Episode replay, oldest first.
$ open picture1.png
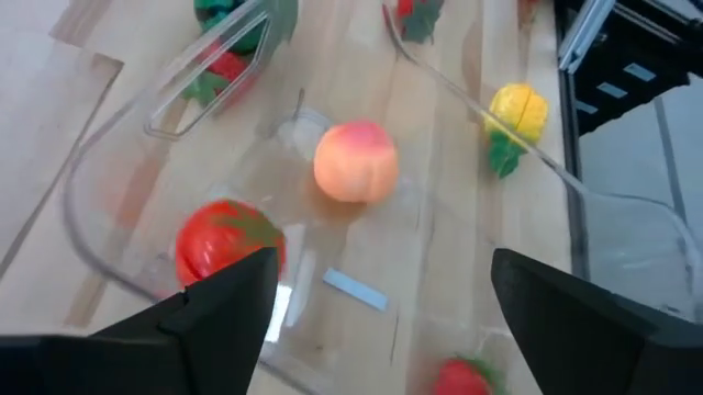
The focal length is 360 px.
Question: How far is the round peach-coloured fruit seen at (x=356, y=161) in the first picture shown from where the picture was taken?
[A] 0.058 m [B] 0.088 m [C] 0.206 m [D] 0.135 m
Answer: [C]

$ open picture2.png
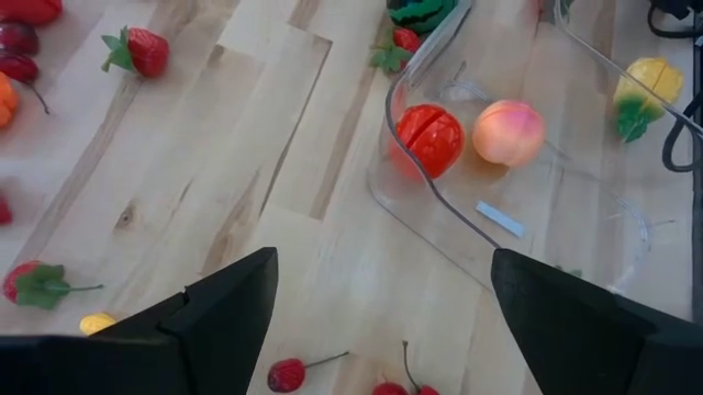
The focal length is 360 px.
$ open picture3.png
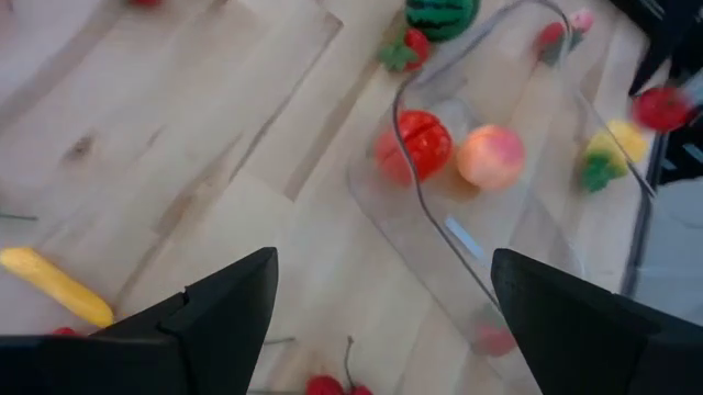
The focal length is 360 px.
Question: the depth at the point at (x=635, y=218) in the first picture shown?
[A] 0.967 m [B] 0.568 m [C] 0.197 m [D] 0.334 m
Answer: [D]

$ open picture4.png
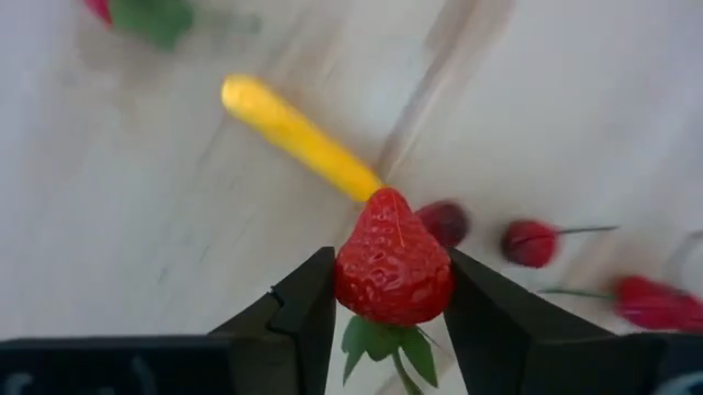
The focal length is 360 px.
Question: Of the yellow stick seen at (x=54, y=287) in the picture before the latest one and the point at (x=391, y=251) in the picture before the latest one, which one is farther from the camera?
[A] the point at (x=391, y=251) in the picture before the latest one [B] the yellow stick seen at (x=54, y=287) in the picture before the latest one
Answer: [A]

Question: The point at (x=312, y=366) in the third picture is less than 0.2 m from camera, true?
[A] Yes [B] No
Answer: [B]

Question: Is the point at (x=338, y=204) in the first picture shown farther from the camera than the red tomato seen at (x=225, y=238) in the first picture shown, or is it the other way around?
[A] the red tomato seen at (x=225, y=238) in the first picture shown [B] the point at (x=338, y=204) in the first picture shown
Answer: [B]

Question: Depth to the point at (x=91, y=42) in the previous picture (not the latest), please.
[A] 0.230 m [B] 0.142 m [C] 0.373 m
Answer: [A]

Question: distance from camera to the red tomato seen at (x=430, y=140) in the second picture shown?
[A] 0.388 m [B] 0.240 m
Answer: [B]

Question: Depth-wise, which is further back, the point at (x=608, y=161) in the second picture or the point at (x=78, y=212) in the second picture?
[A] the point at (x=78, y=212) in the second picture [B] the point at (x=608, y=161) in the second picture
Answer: [B]

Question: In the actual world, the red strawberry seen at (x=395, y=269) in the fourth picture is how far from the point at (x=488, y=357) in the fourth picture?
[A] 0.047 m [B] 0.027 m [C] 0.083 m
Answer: [B]

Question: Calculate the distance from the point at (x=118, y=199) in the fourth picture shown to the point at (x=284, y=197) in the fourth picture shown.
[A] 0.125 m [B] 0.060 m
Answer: [B]

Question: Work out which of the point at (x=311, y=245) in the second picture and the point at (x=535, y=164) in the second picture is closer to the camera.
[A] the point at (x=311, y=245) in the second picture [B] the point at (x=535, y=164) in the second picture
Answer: [A]

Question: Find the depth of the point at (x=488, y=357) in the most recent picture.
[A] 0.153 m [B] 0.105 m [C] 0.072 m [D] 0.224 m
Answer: [C]

